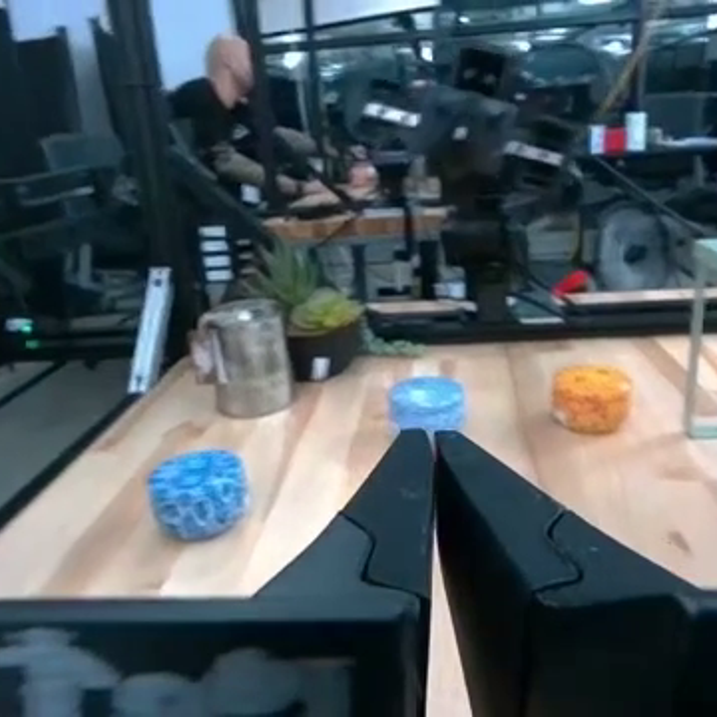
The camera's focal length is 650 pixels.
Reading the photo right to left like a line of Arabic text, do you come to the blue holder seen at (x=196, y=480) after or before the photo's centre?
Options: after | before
after

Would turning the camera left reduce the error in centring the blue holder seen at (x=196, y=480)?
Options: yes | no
yes

